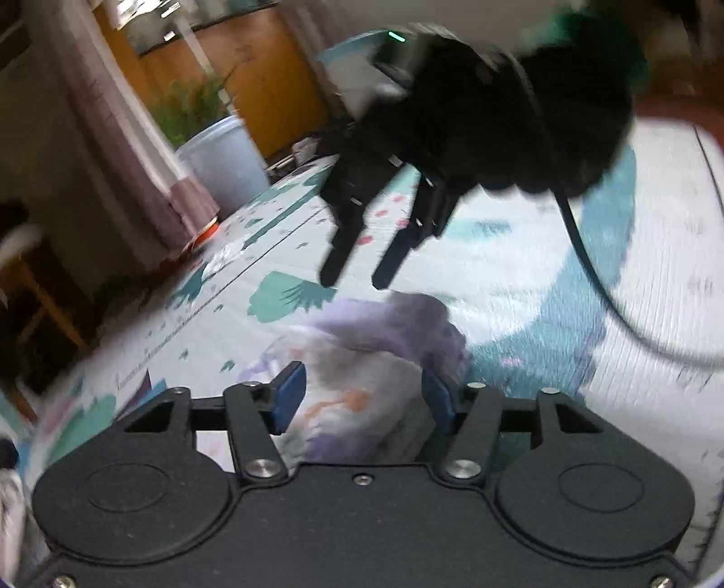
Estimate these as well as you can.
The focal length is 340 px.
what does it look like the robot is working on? handling or folding a cloth
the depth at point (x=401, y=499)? 5.4 cm
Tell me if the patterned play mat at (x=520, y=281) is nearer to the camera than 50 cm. yes
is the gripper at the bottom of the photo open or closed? it's open
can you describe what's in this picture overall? a black gripper is in the foreground, with a crumpled purple and white cloth just beyond it on a white mat with teal patterns. another dark gripper-like device with a cable hangs over the cloth. behind them are a potted plant, a curtain and some brown wooden furniture or panelling.
